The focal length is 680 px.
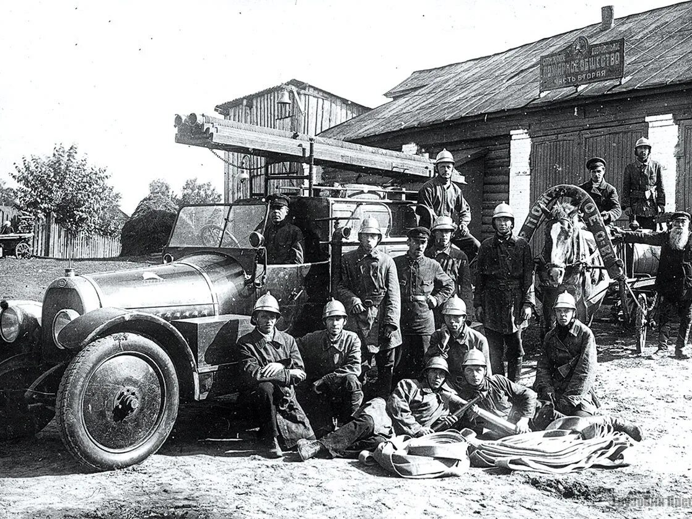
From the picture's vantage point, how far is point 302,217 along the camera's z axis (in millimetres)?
7029

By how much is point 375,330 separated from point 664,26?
11559mm

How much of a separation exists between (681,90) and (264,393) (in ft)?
31.7

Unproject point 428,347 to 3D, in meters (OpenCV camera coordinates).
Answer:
(0.82, 0.87, 6.83)

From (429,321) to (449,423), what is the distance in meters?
1.40

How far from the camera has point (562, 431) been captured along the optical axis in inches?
217

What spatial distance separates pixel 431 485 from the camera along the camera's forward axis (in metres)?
4.76

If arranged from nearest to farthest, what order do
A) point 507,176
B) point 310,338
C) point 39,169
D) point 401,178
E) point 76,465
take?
1. point 76,465
2. point 310,338
3. point 401,178
4. point 507,176
5. point 39,169

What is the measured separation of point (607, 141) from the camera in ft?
42.2

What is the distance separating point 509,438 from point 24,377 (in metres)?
3.98

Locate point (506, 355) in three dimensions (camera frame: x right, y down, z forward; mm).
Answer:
(1914, 1142, 8174)

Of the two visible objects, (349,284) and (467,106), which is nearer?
(349,284)

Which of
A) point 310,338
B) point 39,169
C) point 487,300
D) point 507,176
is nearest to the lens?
point 310,338

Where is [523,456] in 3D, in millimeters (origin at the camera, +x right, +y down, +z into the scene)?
(1323, 1473, 5116)

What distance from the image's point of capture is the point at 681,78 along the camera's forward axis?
11.5m

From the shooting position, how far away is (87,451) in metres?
4.78

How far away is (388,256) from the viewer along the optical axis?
6729 millimetres

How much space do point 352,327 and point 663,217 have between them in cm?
561

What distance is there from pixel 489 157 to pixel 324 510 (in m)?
12.1

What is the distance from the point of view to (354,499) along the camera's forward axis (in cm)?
447

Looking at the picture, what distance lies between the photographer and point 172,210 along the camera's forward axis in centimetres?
2506

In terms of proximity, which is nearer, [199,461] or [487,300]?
[199,461]

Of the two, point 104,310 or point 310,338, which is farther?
point 310,338
